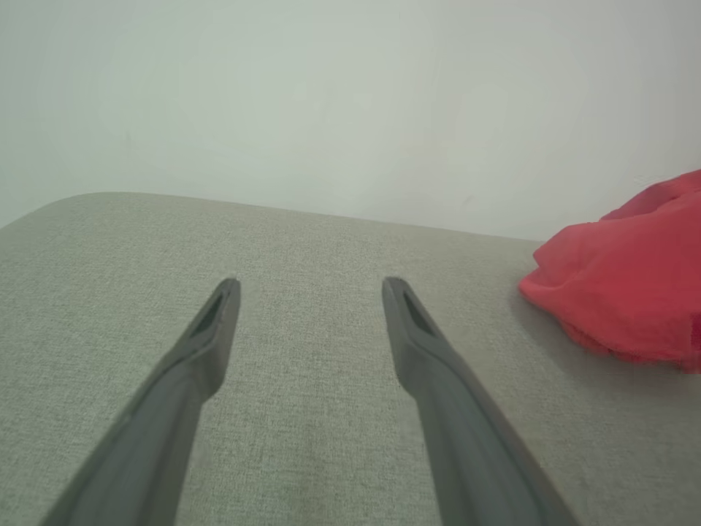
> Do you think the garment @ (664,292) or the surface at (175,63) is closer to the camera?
The garment @ (664,292).
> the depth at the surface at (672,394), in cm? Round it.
27 cm.
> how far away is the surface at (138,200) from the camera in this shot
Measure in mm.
417 mm.
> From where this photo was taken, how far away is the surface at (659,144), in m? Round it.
0.63 m.
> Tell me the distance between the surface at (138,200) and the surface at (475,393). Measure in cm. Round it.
47 cm.
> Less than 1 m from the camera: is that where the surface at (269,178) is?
Yes.
